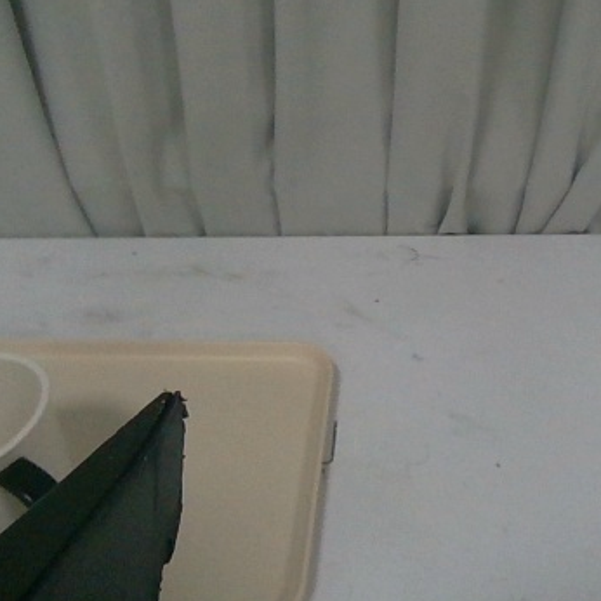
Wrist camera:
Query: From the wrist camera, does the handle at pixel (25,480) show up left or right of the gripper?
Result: The handle at pixel (25,480) is positioned to the gripper's left.
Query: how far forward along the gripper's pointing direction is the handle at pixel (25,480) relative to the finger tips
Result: To be level with the handle at pixel (25,480), the gripper must still advance 12.6 cm.
